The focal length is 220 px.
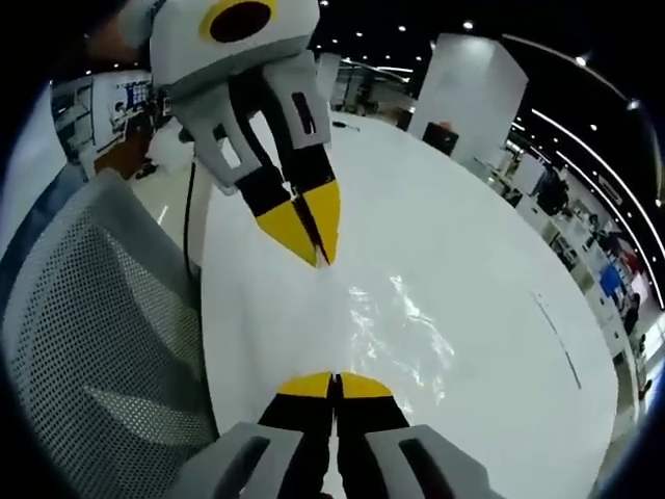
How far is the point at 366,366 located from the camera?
0.184 metres

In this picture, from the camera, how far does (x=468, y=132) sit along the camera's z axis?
1.796m

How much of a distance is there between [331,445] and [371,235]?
27.4 centimetres

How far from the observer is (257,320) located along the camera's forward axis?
19.3 cm

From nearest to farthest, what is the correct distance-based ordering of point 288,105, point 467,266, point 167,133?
point 288,105 < point 467,266 < point 167,133

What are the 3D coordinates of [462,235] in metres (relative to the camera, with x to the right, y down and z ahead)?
(0.273, -0.058, 0.403)

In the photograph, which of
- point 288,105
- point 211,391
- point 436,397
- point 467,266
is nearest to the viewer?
point 288,105

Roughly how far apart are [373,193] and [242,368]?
385 millimetres

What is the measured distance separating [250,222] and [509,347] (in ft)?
1.368

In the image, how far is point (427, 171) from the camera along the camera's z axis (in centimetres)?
67.9

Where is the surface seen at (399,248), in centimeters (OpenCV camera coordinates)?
(9.8, -2.1, 31.6)

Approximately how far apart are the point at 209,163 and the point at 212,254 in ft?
0.555

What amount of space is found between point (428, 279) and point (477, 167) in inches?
99.95

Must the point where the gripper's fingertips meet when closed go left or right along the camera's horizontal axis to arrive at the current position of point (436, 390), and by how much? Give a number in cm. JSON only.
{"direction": "right", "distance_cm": 9.2}

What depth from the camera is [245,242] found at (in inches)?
10.12

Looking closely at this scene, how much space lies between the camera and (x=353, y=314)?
222 millimetres

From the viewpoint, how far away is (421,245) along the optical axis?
0.336 meters

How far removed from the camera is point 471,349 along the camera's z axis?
0.703 feet

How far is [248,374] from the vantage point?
0.511 ft

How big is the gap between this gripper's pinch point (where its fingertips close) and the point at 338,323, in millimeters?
83

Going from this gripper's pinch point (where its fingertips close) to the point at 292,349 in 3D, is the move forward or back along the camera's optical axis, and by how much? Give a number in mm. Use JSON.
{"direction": "forward", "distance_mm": 54}

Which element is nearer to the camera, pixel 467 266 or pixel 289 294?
pixel 289 294

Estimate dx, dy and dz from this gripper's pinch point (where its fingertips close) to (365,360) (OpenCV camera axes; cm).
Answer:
(1.8, 3.6, 6.1)

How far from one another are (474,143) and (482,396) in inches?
104.75

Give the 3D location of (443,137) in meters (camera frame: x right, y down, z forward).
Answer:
(1.169, -1.342, 1.848)

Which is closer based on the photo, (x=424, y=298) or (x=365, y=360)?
(x=365, y=360)

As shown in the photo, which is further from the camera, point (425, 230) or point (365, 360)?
point (425, 230)
